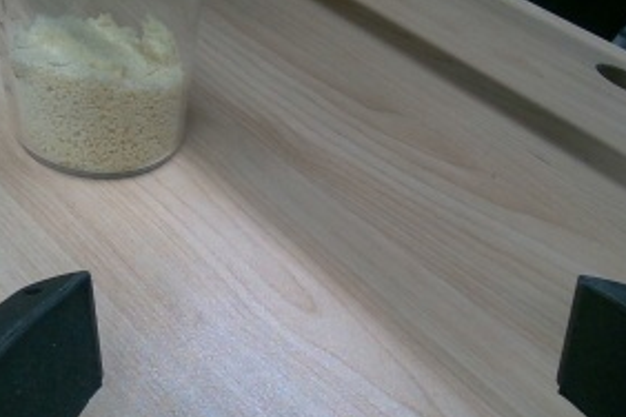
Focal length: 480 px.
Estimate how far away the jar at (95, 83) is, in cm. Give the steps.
True size ≈ 5.4 cm
Endpoints: (5, 83), (187, 83)
Size in pixels = 187 - 5 = 182 px
Distance from the camera = focal length · true size / size in pixels = 480 · 5.4 / 182 = 14.2 cm
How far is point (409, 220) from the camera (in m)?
0.19
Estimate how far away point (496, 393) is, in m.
0.14
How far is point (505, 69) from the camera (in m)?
0.32
